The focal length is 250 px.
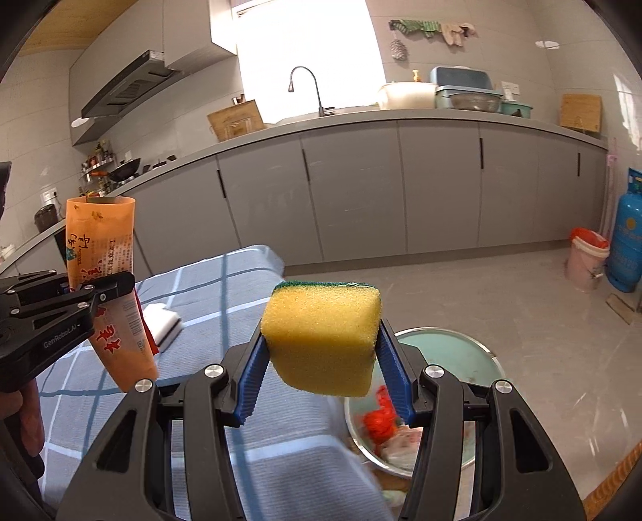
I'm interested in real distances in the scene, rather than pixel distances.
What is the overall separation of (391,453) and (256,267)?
38.1 centimetres

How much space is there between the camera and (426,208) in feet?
3.53

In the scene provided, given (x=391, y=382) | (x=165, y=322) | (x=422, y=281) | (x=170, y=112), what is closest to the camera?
(x=391, y=382)

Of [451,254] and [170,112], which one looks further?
[170,112]

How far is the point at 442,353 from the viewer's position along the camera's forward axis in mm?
339

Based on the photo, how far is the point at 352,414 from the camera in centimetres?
27.1

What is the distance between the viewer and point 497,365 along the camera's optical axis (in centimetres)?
25.2

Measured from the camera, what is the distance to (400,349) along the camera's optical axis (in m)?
0.09

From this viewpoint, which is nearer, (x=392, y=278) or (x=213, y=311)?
(x=213, y=311)

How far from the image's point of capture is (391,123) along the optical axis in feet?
2.98

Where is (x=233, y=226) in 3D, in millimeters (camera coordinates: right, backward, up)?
(-459, -1230, 195)

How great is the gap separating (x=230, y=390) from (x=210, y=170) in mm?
1257

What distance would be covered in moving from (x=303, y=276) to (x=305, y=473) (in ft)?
3.96

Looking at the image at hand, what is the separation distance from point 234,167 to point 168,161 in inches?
30.49

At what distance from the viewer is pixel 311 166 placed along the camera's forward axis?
104.6 cm

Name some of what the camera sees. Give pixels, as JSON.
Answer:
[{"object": "checked cloth", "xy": [100, 408]}]

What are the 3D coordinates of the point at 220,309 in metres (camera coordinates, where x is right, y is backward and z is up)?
(-0.144, -0.329, -0.065)

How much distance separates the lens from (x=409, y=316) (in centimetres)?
94.4
